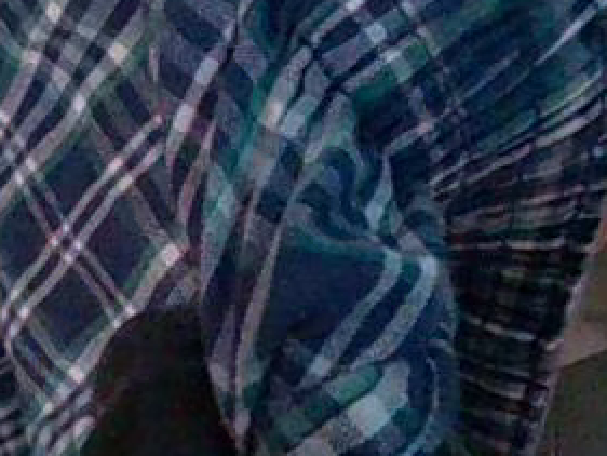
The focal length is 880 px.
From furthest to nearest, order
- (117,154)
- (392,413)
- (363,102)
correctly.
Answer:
(117,154) > (363,102) > (392,413)

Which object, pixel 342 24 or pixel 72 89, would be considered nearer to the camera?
pixel 342 24

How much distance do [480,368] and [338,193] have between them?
4.1cm

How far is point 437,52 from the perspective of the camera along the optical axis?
0.088 metres

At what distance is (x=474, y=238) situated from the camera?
0.100 metres

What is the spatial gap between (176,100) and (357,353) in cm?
3.5

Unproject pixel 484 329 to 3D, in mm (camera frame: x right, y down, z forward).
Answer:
(21, 12, 104)

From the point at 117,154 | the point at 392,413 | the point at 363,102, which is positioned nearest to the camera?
the point at 392,413

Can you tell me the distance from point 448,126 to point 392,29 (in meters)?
0.011

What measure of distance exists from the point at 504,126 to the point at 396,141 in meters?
0.013

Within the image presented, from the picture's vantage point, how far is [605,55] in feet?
0.304

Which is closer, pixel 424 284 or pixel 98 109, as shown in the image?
pixel 424 284

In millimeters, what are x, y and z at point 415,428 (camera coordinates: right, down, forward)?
(8, 14, 62)

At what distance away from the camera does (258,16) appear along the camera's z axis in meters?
0.084

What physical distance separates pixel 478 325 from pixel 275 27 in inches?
1.68

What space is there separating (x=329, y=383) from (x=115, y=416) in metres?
0.017

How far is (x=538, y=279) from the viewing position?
3.98 inches

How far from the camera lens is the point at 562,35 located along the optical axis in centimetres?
9.2

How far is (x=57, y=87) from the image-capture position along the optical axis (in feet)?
0.429

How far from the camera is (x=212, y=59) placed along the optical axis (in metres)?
0.084

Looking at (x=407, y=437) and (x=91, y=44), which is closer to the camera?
(x=407, y=437)

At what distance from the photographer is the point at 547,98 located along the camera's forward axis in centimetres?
9.3

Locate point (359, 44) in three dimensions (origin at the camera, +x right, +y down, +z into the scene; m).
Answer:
(0.005, -0.017, 0.085)
